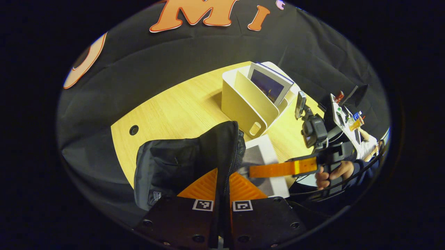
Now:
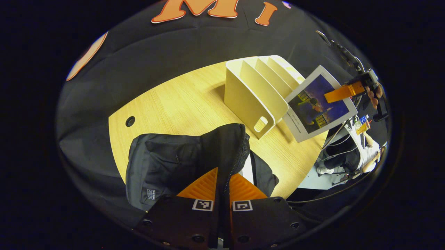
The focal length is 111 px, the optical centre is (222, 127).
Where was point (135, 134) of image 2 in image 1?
[140, 141]
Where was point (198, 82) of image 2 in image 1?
[196, 90]
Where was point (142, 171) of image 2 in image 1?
[148, 175]
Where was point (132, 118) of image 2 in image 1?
[136, 126]
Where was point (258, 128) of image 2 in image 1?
[253, 132]
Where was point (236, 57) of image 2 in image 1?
[230, 63]
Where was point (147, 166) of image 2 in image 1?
[153, 170]
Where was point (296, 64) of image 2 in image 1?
[287, 66]
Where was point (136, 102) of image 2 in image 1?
[138, 112]
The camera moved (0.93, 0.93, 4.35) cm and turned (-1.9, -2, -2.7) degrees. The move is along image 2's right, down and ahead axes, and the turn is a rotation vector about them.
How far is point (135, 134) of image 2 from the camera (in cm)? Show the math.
Same point in image 1: (140, 141)
Lens distortion: too large to triangulate
Estimated depth: about 34.3 cm
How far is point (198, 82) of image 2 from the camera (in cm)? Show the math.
Same point in image 1: (196, 90)
Lens distortion: too large to triangulate
Estimated depth: about 48.6 cm
